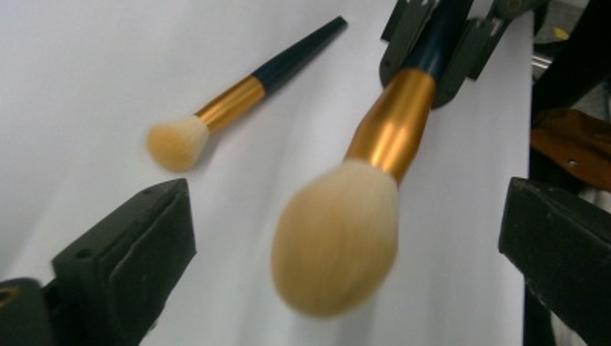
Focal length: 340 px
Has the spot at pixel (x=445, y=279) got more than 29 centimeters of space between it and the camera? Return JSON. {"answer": false}
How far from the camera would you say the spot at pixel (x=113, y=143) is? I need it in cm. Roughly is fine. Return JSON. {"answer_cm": 20}
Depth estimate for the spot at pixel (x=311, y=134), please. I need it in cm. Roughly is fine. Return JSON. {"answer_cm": 22}
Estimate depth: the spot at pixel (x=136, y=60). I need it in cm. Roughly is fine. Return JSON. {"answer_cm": 23}
